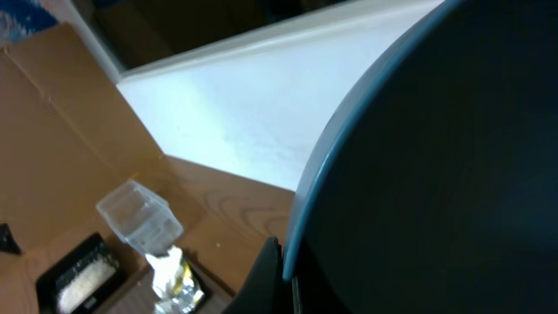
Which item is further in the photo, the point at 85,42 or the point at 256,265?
the point at 85,42

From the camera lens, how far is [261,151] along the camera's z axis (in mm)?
696

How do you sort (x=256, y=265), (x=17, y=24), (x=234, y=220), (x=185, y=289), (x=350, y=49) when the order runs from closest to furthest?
(x=256, y=265)
(x=350, y=49)
(x=185, y=289)
(x=234, y=220)
(x=17, y=24)

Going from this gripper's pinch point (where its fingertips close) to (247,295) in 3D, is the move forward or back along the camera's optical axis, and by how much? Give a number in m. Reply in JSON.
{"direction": "back", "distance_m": 0.037}

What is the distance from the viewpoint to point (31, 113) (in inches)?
37.60

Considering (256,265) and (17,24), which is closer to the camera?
(256,265)

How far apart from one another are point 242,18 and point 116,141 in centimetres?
87.3

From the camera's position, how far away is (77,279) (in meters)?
0.76

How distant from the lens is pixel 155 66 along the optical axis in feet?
2.76

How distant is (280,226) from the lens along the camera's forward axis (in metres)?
0.64

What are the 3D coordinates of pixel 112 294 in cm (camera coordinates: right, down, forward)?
(-38.9, 32.8, 66.3)

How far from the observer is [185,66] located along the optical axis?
2.241 feet

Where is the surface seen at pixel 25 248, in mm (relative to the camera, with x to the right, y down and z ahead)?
(-875, 322, 978)

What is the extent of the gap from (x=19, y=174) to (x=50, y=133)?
164 millimetres

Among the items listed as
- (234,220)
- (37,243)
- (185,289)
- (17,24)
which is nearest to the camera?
(185,289)

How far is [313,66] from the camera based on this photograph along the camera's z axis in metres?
0.43

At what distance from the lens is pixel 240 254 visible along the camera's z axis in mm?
613

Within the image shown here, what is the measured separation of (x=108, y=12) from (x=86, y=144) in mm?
486

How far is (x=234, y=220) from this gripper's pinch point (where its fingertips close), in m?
0.64

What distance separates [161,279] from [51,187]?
71.0 cm

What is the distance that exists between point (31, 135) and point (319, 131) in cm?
102.2

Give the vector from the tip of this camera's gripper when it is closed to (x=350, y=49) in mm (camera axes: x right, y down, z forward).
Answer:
(98, -175, 277)

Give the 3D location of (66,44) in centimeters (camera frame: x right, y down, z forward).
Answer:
(-75.3, -39.8, 100.5)

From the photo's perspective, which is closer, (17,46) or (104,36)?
(17,46)

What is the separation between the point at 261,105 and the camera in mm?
577

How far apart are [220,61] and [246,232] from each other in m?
0.38

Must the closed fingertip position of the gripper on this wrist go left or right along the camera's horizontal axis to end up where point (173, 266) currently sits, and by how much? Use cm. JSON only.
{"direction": "left", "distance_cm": 22.7}
